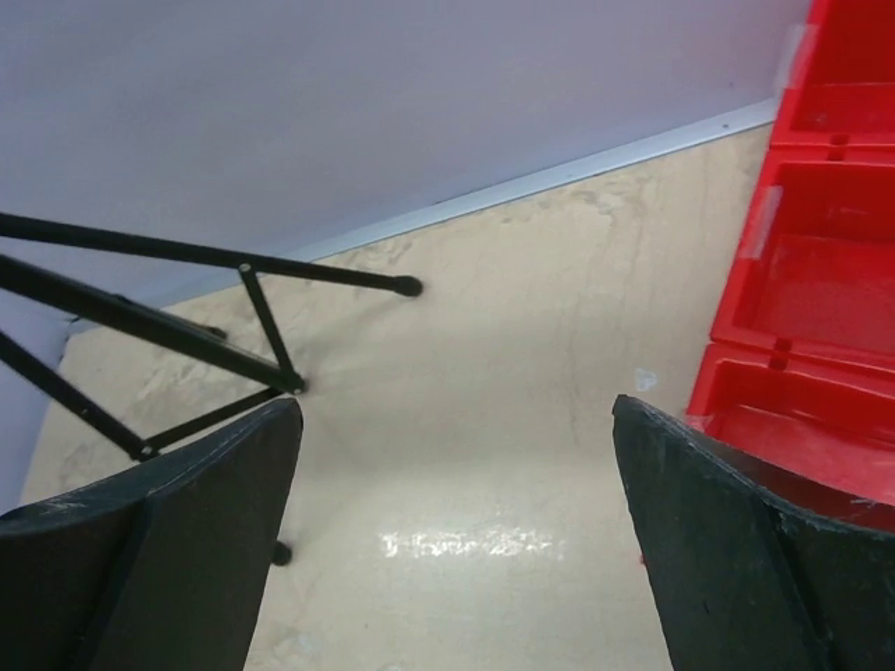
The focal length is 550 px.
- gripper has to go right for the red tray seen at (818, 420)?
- Yes.
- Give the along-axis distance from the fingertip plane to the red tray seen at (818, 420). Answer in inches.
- 3.3 inches.
